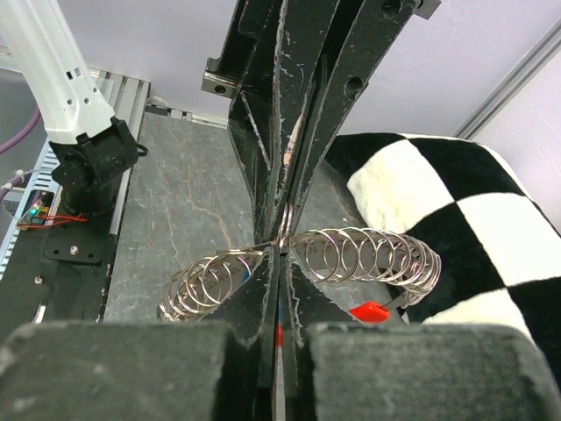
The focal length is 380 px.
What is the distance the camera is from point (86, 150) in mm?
419

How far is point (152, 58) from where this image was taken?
0.71m

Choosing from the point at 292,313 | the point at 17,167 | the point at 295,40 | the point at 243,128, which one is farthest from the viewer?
the point at 17,167

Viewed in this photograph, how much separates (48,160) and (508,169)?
761 millimetres

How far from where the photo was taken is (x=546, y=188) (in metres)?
0.71

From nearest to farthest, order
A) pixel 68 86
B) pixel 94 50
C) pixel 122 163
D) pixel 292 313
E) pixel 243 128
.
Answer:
pixel 292 313 < pixel 243 128 < pixel 68 86 < pixel 122 163 < pixel 94 50

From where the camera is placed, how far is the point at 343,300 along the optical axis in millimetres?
600

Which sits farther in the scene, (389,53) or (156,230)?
(389,53)

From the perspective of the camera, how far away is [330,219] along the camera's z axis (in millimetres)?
697

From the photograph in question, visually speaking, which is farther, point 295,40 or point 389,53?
point 389,53

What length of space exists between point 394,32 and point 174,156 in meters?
0.56

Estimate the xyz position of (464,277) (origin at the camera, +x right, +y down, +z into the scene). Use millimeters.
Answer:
(256, 93, 523)

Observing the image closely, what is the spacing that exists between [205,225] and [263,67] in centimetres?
43.9

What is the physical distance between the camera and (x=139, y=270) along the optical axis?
0.51 meters

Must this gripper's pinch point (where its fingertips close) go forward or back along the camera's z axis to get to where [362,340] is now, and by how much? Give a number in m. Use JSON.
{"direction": "back", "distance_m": 0.117}

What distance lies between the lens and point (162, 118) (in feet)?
2.31

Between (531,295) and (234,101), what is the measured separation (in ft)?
1.57

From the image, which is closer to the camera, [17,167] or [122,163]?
[122,163]

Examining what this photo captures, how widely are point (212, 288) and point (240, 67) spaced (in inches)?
4.43

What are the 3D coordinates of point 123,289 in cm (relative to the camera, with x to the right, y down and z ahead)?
(-20.3, 10.2, 48.9)

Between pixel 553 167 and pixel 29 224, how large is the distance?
2.864 ft

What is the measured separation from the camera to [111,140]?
17.61 inches

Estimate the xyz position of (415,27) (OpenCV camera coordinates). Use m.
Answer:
(0.249, -0.338, 0.695)

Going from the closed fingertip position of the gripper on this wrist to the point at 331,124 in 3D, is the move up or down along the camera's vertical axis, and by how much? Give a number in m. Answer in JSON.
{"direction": "up", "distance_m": 0.054}

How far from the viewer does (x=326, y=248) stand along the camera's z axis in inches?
6.56

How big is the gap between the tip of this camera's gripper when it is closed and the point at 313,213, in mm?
544

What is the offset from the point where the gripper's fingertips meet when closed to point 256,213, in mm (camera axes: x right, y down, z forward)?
(-11, -16, 28)
